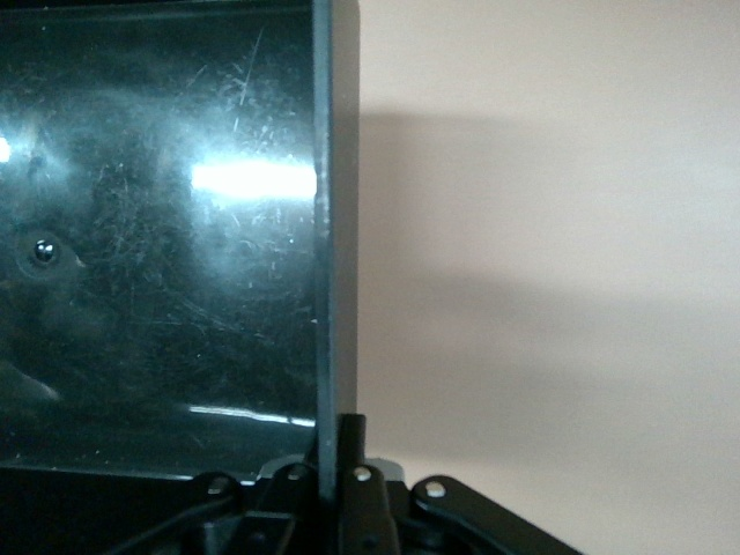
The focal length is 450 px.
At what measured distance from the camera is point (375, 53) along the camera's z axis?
0.311 m

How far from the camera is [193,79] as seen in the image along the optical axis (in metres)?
0.192

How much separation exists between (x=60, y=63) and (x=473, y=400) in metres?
0.324

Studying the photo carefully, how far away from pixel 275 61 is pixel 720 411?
0.392m

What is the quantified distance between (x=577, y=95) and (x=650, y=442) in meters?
0.267

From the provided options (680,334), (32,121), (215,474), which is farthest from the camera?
(680,334)

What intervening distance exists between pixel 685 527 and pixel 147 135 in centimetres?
46.3

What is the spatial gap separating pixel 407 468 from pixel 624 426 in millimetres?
172

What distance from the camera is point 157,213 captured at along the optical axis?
0.670 feet

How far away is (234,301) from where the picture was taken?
0.208 metres

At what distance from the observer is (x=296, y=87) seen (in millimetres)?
189

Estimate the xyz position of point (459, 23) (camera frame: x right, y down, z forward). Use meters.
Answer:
(0.060, -0.176, 0.305)

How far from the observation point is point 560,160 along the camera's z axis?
31.6cm

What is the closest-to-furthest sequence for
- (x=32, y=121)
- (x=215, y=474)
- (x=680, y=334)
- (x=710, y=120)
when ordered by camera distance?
(x=215, y=474) → (x=32, y=121) → (x=710, y=120) → (x=680, y=334)

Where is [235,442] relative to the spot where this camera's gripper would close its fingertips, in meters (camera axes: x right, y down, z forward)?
(-0.056, 0.019, 0.052)

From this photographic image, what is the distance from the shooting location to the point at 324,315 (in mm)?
112

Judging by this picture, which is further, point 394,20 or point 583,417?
point 583,417

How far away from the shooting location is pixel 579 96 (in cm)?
30.9

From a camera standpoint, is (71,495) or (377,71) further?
(377,71)

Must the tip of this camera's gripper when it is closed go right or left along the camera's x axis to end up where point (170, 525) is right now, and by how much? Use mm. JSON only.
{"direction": "left", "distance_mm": 34}

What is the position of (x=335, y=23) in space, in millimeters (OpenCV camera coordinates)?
(-8, -57, 100)

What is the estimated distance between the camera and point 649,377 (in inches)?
13.25

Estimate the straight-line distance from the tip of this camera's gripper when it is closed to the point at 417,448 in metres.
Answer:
0.211

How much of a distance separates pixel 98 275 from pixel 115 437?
0.082 metres

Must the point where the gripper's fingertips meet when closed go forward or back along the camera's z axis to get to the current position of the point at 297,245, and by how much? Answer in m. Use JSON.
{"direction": "forward", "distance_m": 0.038}

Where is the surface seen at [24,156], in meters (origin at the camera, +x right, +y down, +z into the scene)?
(-0.160, -0.056, 0.203)

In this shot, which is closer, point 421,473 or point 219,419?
point 219,419
